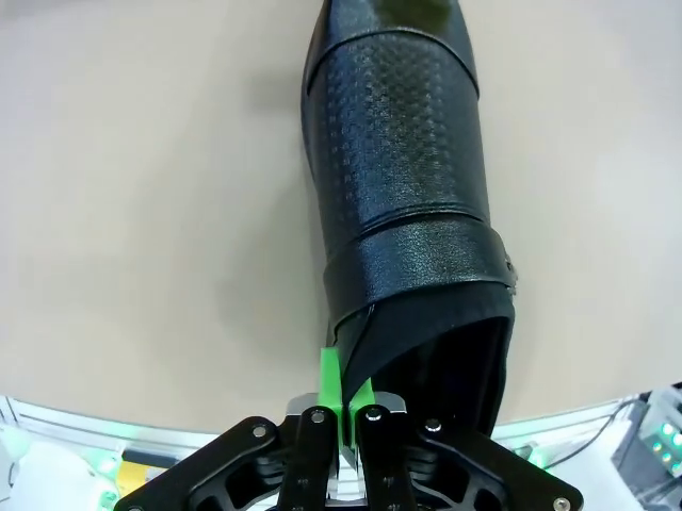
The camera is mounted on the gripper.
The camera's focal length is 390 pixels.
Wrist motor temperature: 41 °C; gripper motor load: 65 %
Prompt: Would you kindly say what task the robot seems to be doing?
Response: The robot seems to be gripping the open edge of a black, boot-like item to handle or move it.

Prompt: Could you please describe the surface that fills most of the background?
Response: A plain, light beige tabletop

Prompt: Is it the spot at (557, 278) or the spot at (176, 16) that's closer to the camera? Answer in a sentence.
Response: Of the spot at (557, 278) and the spot at (176, 16), the lower depth value goes to the spot at (176, 16).

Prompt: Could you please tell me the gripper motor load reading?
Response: The gripper motor load is 65 %.

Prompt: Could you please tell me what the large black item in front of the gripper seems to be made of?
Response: Textured black leather or imitation leather

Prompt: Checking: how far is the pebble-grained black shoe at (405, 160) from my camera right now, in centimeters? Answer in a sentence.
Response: The picture puts the pebble-grained black shoe at (405, 160) at a depth of 12.1 cm.

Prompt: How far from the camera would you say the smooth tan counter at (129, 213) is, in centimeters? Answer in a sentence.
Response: The depth of the smooth tan counter at (129, 213) is 19.2 cm.

